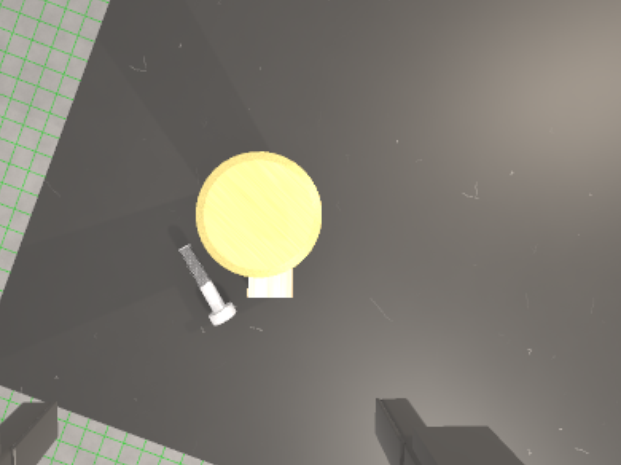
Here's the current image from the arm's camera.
[request] Does reaching the bolt at (x=207, y=289) mean moving the hand left or right?
[reply] left
[request] How far to go forward till I'm level with the cube at (x=271, y=285)?
[reply] about 5.6 inches
[request] Is the gripper's aim off the can at (x=258, y=214) by no more than 1 inch?
[reply] nope
[request] how far ahead of the gripper tips is the can at (x=258, y=214) along its axis
[reply] about 1.7 inches
